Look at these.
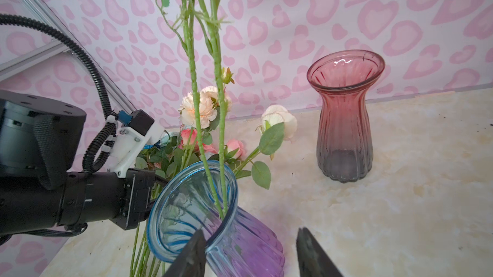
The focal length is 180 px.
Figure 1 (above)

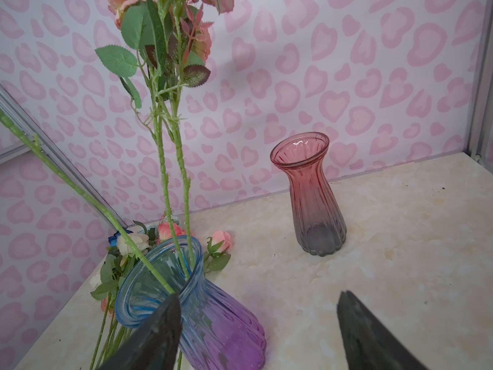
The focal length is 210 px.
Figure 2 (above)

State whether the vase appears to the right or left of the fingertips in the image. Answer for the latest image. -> Right
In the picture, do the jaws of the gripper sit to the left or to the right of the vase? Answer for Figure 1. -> Left
